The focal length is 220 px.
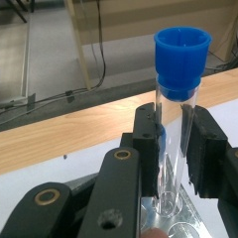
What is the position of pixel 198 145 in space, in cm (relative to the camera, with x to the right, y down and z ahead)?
(3.1, 1.0, 7.9)

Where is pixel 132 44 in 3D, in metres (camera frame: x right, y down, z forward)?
(0.140, -0.753, 2.164)

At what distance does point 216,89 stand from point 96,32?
44.75 inches

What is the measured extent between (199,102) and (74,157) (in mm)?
218

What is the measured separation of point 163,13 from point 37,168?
1417 millimetres

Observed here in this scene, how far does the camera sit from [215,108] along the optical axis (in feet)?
0.996

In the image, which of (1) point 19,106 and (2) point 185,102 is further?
(1) point 19,106

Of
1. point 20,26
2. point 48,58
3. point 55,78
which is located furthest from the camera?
point 20,26

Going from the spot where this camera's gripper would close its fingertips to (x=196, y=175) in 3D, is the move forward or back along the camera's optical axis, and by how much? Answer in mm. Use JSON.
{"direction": "back", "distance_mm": 26}

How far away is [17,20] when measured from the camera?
307.0 centimetres

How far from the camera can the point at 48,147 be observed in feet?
1.025

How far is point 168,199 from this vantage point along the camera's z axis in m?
0.098

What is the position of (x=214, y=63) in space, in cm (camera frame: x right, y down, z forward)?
(79.2, -45.8, 169.4)

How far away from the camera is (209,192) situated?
82mm

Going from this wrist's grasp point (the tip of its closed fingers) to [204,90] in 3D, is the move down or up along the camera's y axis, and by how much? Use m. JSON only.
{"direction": "up", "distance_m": 0.053}

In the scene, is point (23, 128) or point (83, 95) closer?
point (23, 128)

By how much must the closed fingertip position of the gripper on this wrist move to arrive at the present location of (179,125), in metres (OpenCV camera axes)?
(-0.002, 0.000, -0.030)

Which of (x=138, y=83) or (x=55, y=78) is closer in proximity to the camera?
(x=138, y=83)

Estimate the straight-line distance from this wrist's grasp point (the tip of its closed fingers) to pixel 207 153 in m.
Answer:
0.036

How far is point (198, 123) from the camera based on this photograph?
85 mm

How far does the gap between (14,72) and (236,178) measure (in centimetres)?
212.0

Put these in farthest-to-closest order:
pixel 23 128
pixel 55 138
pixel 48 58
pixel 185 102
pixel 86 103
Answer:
pixel 48 58, pixel 86 103, pixel 23 128, pixel 55 138, pixel 185 102

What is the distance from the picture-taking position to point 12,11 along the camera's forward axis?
340.9 cm

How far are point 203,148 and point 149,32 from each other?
1520 millimetres

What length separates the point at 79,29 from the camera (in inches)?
52.39

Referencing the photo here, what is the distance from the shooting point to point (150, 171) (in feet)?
0.274

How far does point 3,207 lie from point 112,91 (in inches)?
54.08
